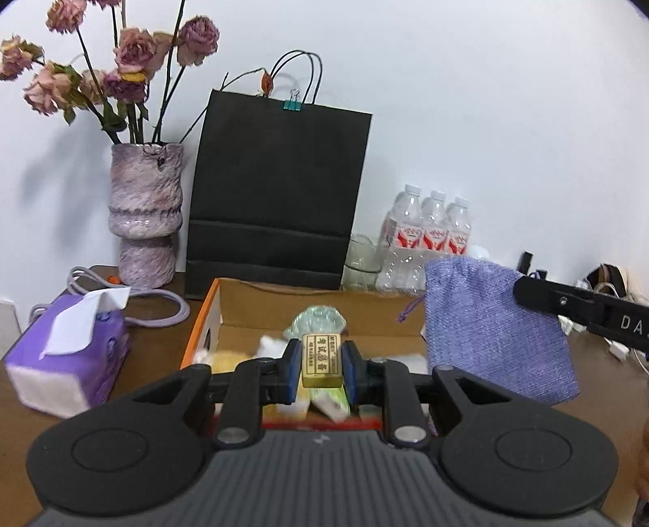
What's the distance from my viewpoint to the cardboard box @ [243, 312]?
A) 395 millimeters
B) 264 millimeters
A
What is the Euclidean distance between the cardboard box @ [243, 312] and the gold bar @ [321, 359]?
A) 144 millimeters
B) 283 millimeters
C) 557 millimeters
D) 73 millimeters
B
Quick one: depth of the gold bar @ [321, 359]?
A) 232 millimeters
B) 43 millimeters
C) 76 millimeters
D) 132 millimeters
D
